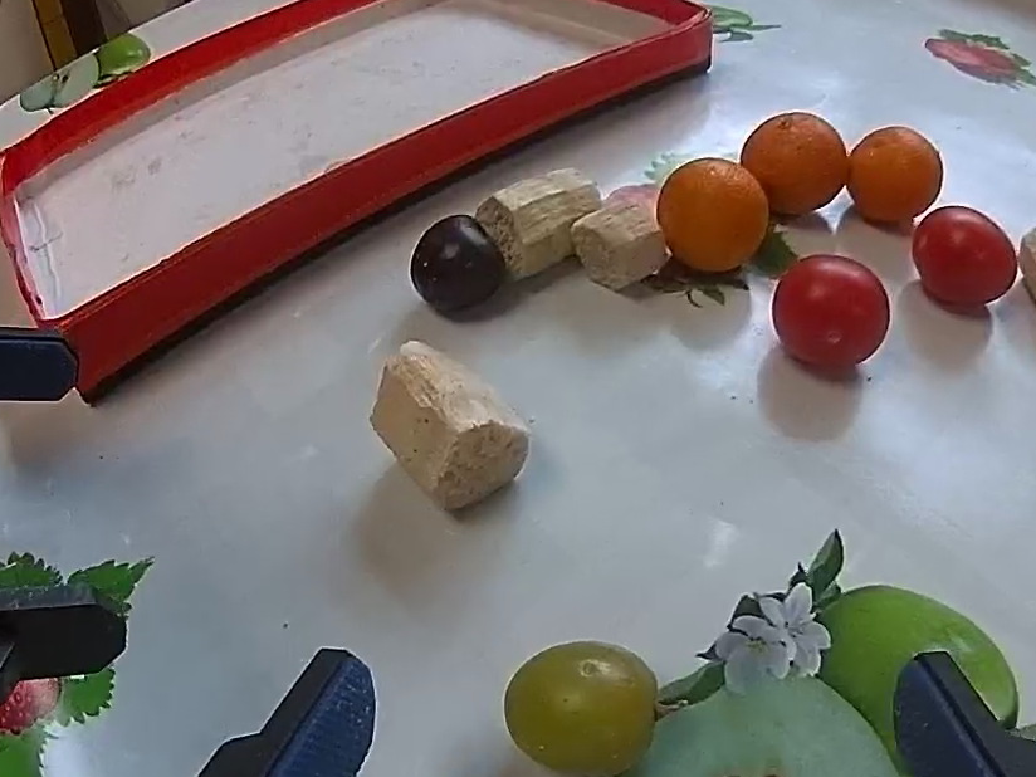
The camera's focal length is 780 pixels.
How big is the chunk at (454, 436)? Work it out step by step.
Physical span ≈ 3.8 cm
Edge pixels: (385, 364), (501, 485)
Span in the image = √((501 − 385)² + (485 − 364)²) = 168 px
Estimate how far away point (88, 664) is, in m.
0.107
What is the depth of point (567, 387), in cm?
20.2
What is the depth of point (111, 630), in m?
0.108
